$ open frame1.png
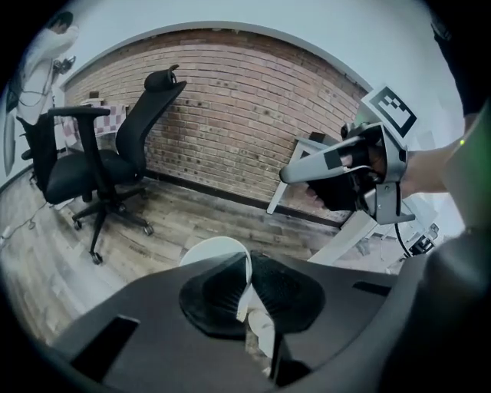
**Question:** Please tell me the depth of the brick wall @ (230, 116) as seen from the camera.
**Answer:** Maybe 76.6 centimeters.

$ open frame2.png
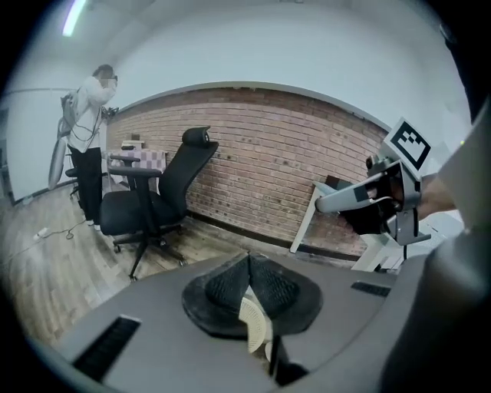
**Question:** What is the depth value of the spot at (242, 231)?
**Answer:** Somewhere near 122.7 centimeters.

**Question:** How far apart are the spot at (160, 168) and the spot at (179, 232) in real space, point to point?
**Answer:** Around 75.9 centimeters.

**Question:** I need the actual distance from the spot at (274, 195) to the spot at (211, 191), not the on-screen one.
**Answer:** Around 64.4 centimeters.

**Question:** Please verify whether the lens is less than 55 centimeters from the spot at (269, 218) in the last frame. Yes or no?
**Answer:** no

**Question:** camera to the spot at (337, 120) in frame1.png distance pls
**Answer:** The camera is 70.7 centimeters from the spot at (337, 120) in frame1.png.

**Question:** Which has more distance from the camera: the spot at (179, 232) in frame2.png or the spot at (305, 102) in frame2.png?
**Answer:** The spot at (179, 232) in frame2.png is deeper.

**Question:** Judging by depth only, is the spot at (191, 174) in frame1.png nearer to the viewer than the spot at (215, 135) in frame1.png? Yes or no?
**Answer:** no

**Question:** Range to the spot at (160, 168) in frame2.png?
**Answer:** Roughly 113.5 centimeters.

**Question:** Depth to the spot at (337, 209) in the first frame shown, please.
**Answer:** 14.1 centimeters, roughly.

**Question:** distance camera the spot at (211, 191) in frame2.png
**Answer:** It's 119.1 centimeters away.

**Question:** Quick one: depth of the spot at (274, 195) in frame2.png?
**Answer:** I'd estimate 104.6 centimeters.

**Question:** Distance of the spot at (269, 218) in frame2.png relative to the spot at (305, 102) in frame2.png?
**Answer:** It comes to 108.7 centimeters.

